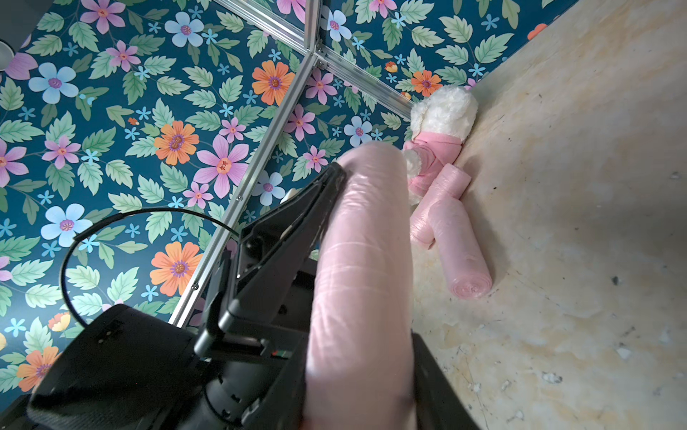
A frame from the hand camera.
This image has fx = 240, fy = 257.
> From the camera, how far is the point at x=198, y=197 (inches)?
23.8 inches
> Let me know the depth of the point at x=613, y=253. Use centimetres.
18.5 centimetres
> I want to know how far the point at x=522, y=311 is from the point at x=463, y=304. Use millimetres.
78 millimetres
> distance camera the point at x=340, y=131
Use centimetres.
69.1 centimetres
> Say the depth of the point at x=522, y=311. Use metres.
0.230 metres
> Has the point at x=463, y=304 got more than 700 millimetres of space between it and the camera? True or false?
false
